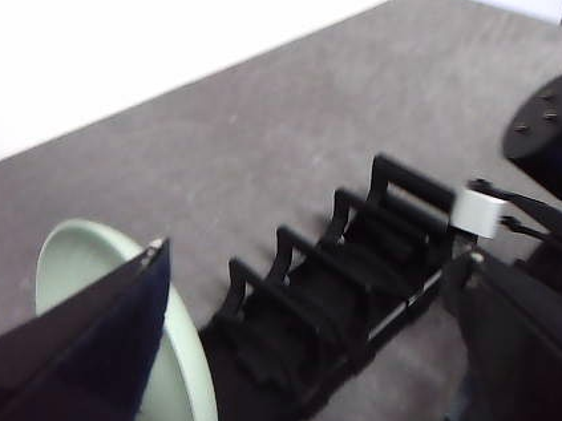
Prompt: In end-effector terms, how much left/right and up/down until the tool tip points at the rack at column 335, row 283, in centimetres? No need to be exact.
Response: 2 centimeters right, 22 centimeters down

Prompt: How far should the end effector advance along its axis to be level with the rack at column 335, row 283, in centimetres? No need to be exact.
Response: ~31 centimeters

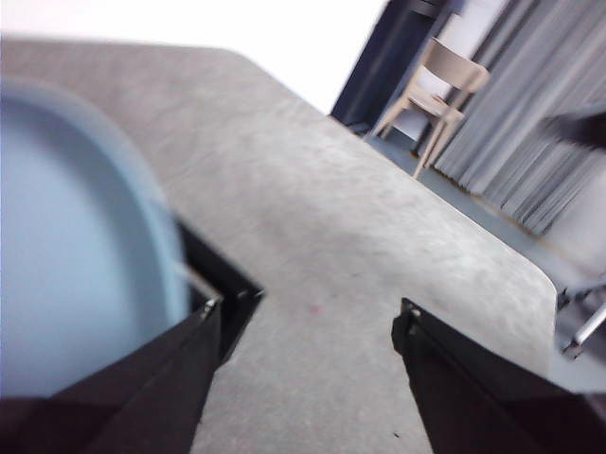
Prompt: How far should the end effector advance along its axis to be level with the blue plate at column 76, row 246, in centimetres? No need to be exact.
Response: ~9 centimeters

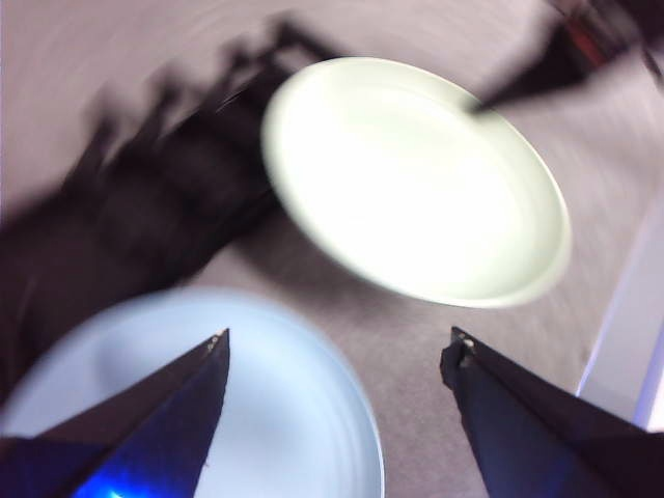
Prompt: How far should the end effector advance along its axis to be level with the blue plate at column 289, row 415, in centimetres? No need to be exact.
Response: ~13 centimeters

